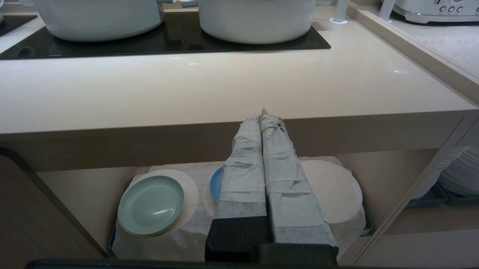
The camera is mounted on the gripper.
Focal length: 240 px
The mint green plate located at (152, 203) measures 7.4 inches across.
